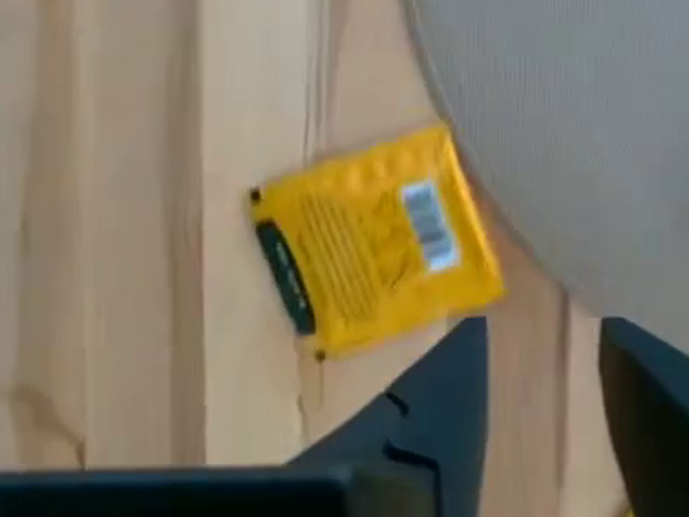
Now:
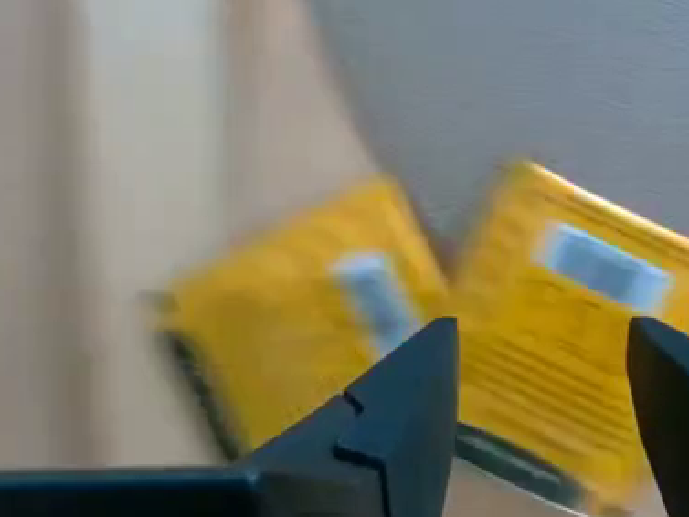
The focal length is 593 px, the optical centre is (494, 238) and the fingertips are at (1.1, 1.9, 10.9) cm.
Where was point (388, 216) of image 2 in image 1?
[445, 156]
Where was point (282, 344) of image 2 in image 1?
[353, 239]
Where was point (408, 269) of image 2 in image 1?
[453, 197]
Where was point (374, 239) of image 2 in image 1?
[432, 171]
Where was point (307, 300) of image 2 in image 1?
[375, 210]
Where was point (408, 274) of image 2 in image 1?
[452, 201]
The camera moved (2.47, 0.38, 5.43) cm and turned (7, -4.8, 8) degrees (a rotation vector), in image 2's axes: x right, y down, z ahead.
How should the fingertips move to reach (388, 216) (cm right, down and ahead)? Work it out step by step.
Same point in image 1: (445, 156)
Lens distortion: small
Without the rotation = (445, 156) rotated by (-7, 4.8, -8) degrees = (489, 233)
Disparity in x = 489 - 388 = 101 px
Pixels from centre = 489 - 494 = -5 px
Depth = (focal length * move right - pixels from centre * move ahead) / disparity = (593 * 2.47 - (-5) * 5.43) / 101 = (1464.71 - (-27.15)) / 101 = 1491.86 / 101 = 14.8 cm
Right of the camera = (x - centre x) * depth / focal length = (388 - 494) * 14.8 / 593 = -2.6 cm
Down from the camera = (y - centre y) * depth / focal length = (216 - 238) * 14.8 / 593 = -0.5 cm
Offset = (right, down, depth) - fingertips = (-2.6, -0.5, 14.8) - (1.1, 1.9, 10.9) = (-3.7, -2.4, 3.9) cm
Between the fingers? no
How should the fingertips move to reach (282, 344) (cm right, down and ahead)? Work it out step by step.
Same point in image 1: (353, 239)
Lens distortion: small
Without the rotation = (353, 239) rotated by (-7, 4.8, -8) degrees = (410, 327)
Disparity in x = 410 - 282 = 128 px
Pixels from centre = 410 - 494 = -84 px
Depth = (focal length * move right - pixels from centre * move ahead) / disparity = (593 * 2.47 - (-84) * 5.43) / 128 = (1464.71 - (-456.12)) / 128 = 1920.83 / 128 = 15.0 cm
Right of the camera = (x - centre x) * depth / focal length = (282 - 494) * 15.0 / 593 = -5.4 cm
Down from the camera = (y - centre y) * depth / focal length = (344 - 238) * 15.0 / 593 = 2.7 cm
Offset = (right, down, depth) - fingertips = (-5.4, 2.7, 15.0) - (1.1, 1.9, 10.9) = (-6.5, 0.8, 4.1) cm
Between the fingers? no
